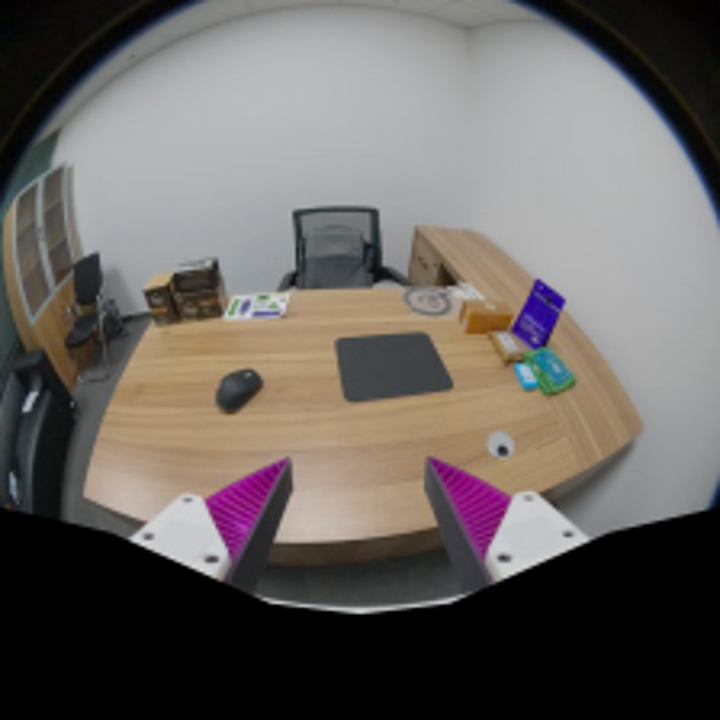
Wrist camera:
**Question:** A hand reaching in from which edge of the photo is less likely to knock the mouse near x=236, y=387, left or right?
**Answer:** right

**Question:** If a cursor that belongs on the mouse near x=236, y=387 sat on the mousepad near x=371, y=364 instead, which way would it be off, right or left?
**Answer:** right

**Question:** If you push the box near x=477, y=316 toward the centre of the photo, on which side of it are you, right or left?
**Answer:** right

